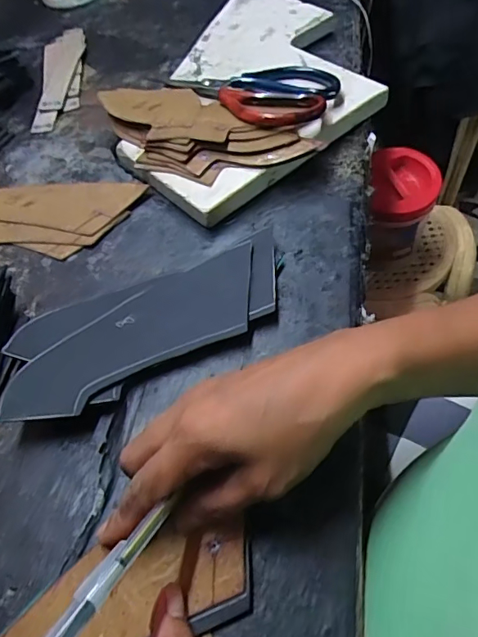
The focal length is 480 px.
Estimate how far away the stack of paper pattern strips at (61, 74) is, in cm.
53.7
